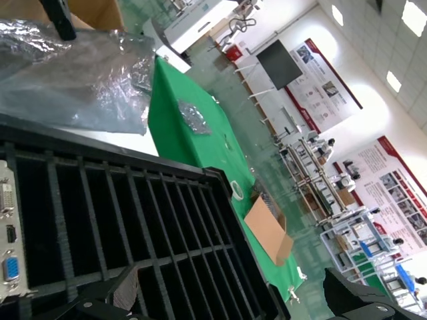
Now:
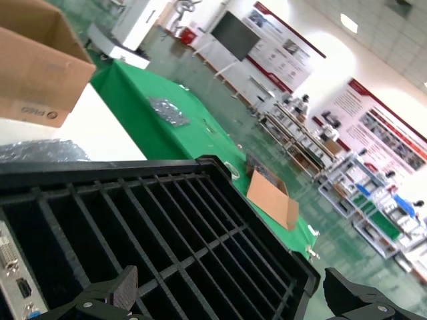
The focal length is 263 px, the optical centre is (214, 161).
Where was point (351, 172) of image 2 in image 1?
[358, 227]
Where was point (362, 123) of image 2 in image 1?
[382, 181]
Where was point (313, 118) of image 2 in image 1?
[334, 163]
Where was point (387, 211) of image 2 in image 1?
[385, 278]
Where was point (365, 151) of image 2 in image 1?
[378, 210]
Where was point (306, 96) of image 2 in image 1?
[332, 140]
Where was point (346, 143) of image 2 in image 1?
[361, 197]
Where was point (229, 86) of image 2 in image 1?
[260, 110]
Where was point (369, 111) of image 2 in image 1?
[393, 172]
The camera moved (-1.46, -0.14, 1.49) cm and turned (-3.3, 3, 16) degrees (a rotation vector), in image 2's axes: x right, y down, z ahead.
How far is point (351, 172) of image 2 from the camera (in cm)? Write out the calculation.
Match in image 1: (358, 227)
Lens distortion: small
Corrected for the turn = (358, 227) rotated by (3.3, -3, -16) degrees = (350, 171)
Disparity in x = 350 - 351 = -1 px, too small to triangulate
Depth by eye ~ 556.5 cm
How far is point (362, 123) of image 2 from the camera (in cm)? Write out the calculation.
Match in image 1: (382, 181)
Lens distortion: small
Corrected for the turn = (382, 181) rotated by (3.3, -3, -16) degrees = (361, 122)
Disparity in x = 361 - 362 = -1 px, too small to triangulate
Depth by eye ~ 563.7 cm
